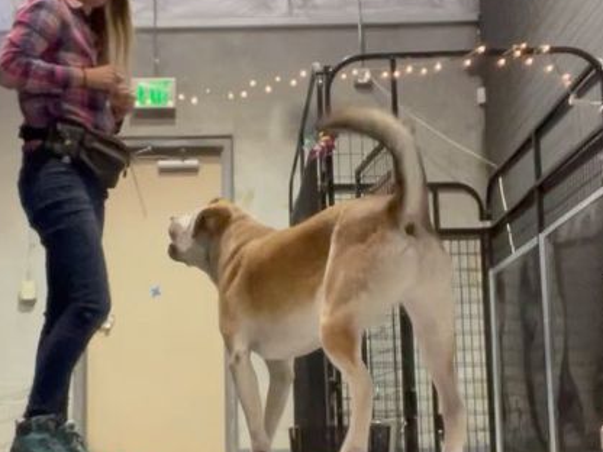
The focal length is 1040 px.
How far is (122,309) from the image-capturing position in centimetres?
706

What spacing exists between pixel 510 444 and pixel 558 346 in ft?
2.65

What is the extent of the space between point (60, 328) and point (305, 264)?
86cm

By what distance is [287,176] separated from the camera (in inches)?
282

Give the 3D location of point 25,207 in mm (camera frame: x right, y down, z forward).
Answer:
(-762, -51, 2822)

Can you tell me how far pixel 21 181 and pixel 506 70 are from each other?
420cm

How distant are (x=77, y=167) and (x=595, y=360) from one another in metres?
2.33

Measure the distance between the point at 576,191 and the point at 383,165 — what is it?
88cm

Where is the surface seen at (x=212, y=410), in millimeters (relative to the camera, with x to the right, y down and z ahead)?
(-599, 1241, 6921)

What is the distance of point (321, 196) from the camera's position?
469 centimetres

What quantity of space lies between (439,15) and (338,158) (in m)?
2.38

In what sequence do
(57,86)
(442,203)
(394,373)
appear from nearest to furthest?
1. (57,86)
2. (394,373)
3. (442,203)

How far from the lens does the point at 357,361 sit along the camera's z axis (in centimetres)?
301

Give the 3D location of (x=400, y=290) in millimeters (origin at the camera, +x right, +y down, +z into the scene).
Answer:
(278, 185, 3001)

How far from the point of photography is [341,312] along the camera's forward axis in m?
3.00

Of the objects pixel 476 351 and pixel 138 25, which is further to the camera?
pixel 138 25

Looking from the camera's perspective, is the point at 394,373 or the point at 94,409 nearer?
the point at 394,373

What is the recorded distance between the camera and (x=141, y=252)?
713 centimetres

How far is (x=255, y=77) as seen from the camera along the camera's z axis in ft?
23.8

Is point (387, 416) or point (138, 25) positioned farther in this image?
point (138, 25)

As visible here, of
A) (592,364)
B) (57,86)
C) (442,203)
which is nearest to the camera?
(57,86)

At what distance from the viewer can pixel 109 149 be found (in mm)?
2845

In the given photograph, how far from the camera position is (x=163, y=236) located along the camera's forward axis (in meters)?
7.11
